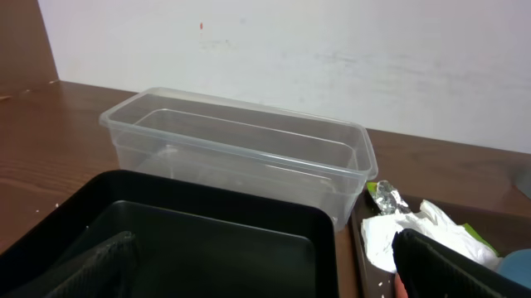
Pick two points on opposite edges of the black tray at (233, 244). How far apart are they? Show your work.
Actual size ≈ 28.0 cm
Edges: (27, 233), (333, 233)
Size in pixels = 333 - 27 = 306 px
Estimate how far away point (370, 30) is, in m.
0.519
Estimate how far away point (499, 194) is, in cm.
44.7
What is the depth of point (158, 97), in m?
0.409
